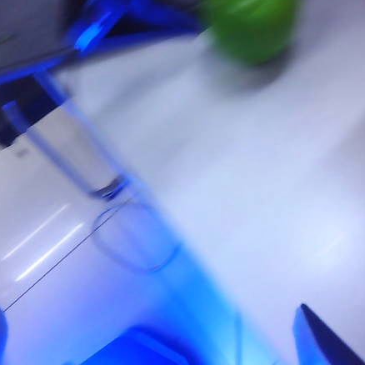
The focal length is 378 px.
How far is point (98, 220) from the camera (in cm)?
118.8
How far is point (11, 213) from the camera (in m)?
1.289
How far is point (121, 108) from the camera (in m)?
0.364
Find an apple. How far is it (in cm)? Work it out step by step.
Position in the image: (252, 12)
Endpoints: (202, 14), (295, 14)
Size in the image = 295 - 202 = 93 px
Real size ≈ 7.4 cm
Distance = focal length * real size / size in the image = 378 * 7.4 / 93 = 30.1 cm
